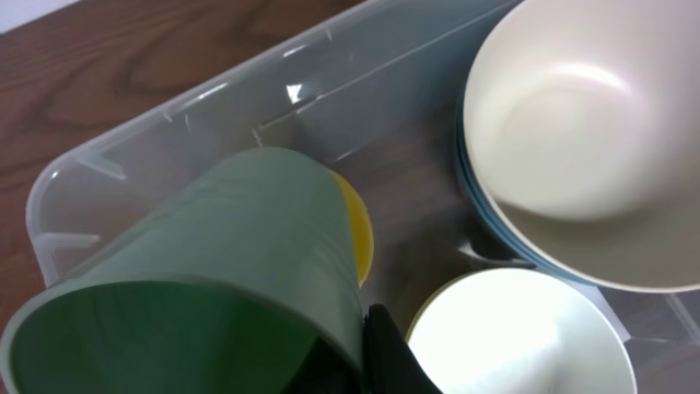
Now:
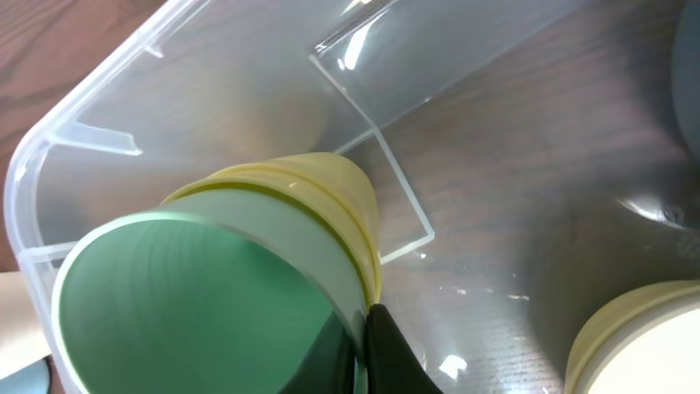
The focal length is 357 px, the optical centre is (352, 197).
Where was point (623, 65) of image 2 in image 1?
[383, 175]
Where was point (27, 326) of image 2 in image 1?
out of view
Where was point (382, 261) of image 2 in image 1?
hidden
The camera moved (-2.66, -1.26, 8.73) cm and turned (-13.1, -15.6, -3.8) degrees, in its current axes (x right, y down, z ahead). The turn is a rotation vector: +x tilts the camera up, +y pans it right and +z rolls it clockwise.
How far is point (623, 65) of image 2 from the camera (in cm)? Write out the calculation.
Match in image 1: (383, 175)
Lens distortion: small
With the camera's turn undone = (383, 175) rotated by (13.1, 15.6, 3.8) degrees = (494, 91)
Disparity in x = 494 − 623 = -129 px
Pixels from centre = 494 − 352 = 142 px
Depth = (focal length × move right − pixels from centre × move ahead) ÷ disparity = (357 × (-2.66) − 142 × 8.73) ÷ (-129) = (-949.62 − 1239.66) ÷ (-129) = -2189.28 ÷ (-129) = 17.0 cm
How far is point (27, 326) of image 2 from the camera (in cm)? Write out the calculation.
Match in image 1: out of view, so can't triangulate
Depth by eye ≈ 23.3 cm
